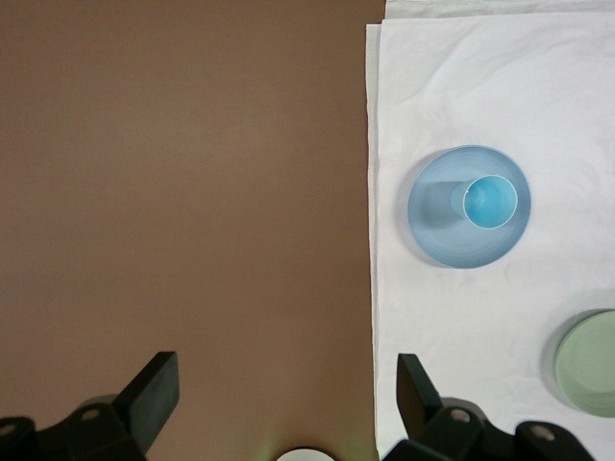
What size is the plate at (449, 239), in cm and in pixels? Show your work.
Real size ≈ 19.7 cm
Edge pixels: (469, 145), (469, 267)
Size in the image = 267 - 145 = 122 px
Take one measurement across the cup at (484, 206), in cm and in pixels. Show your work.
Real size ≈ 7.8 cm
Edge pixels: (484, 176), (484, 228)
Size in the image = 228 - 176 = 52 px
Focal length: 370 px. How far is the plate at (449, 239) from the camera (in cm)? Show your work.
Distance from the camera = focal length × real size / size in the image = 370 × 19.7 / 122 = 59.7 cm
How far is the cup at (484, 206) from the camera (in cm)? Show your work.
Distance from the camera = focal length × real size / size in the image = 370 × 7.8 / 52 = 55.5 cm
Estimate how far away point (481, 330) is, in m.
0.643
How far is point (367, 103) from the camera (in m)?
0.585
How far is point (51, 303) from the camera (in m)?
0.661
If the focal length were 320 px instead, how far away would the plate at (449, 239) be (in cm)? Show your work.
Distance from the camera = focal length × real size / size in the image = 320 × 19.7 / 122 = 51.7 cm
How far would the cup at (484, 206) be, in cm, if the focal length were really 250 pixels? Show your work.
Distance from the camera = focal length × real size / size in the image = 250 × 7.8 / 52 = 37.5 cm
